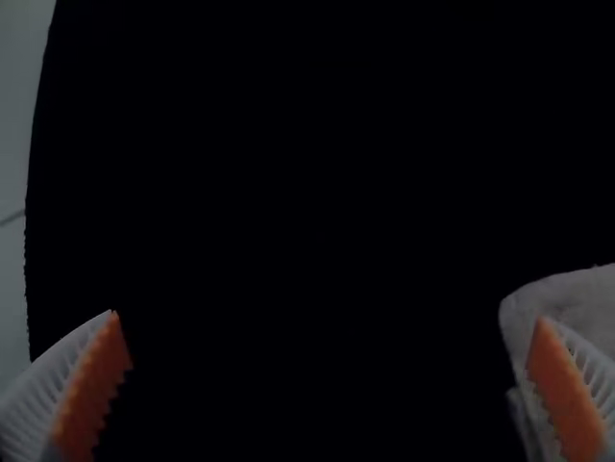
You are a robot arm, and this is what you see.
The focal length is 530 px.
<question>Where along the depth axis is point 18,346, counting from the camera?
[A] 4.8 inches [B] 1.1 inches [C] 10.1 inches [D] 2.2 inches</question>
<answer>C</answer>
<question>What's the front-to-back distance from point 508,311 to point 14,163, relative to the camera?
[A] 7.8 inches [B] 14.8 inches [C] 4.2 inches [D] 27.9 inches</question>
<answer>C</answer>
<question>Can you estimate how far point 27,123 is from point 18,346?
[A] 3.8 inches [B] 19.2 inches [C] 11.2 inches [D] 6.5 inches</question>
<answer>D</answer>
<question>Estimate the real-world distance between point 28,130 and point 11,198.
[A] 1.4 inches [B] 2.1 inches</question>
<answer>B</answer>
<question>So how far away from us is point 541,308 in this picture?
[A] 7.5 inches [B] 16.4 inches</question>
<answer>A</answer>
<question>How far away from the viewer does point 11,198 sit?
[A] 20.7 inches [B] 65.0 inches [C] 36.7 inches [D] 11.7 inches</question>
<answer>D</answer>
